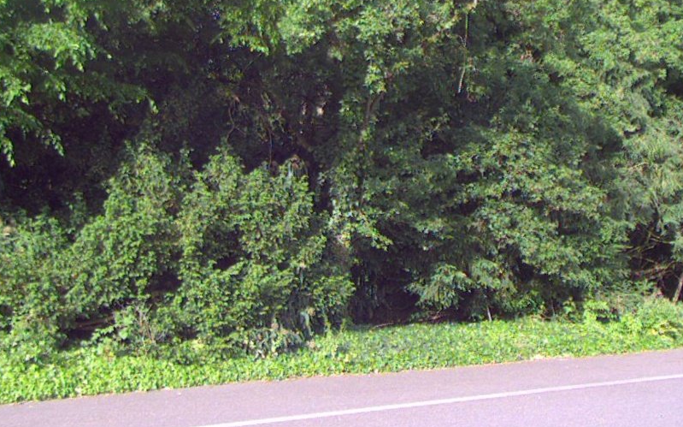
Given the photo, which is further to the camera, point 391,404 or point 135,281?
point 135,281

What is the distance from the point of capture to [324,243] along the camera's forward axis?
1308 cm

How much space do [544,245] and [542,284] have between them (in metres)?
2.12

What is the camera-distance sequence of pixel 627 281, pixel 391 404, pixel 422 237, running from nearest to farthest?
pixel 391 404 → pixel 422 237 → pixel 627 281

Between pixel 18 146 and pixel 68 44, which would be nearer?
pixel 68 44

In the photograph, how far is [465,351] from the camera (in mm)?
11794

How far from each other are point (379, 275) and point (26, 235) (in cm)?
783

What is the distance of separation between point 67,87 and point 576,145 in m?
9.11

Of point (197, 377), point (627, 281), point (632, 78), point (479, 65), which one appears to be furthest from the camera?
point (627, 281)

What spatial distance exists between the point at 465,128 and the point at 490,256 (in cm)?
216

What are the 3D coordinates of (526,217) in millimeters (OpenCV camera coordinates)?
(3253, 79, 15611)

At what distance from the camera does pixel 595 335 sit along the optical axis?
13.6 m

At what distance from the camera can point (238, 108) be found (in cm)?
1288

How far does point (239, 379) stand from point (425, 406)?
2.25 meters

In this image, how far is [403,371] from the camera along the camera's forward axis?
10.7 metres

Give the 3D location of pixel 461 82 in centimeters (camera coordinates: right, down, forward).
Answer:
(186, -200, 1384)

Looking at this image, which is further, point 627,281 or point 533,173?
point 627,281

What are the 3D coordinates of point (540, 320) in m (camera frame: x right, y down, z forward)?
(3.28, 1.73, 14.51)

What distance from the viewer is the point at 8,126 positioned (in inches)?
435

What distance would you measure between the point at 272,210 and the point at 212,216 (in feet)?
4.70

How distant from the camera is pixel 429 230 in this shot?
1337 centimetres

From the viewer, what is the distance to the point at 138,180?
395 inches

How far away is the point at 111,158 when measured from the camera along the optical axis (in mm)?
10785
